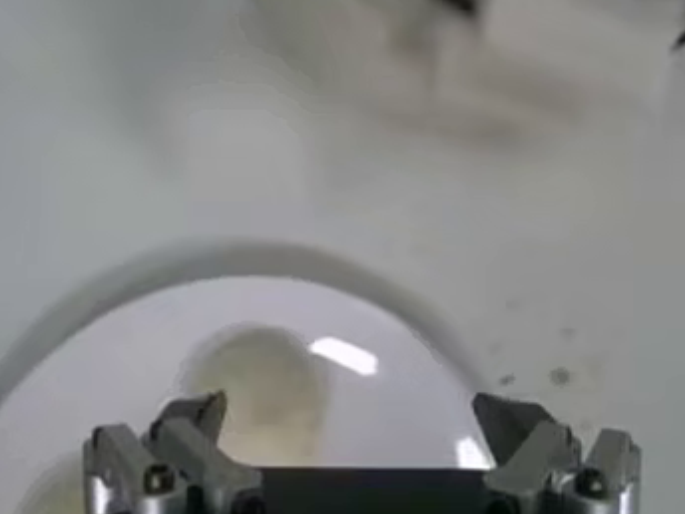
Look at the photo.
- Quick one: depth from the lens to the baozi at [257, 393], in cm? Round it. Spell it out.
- Thirty-six centimetres
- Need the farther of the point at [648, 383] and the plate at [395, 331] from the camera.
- The point at [648, 383]
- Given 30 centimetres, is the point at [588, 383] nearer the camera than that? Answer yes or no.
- No
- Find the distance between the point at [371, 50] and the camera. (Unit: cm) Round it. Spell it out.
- Forty-one centimetres
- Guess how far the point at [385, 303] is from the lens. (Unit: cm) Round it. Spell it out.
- Thirty-nine centimetres
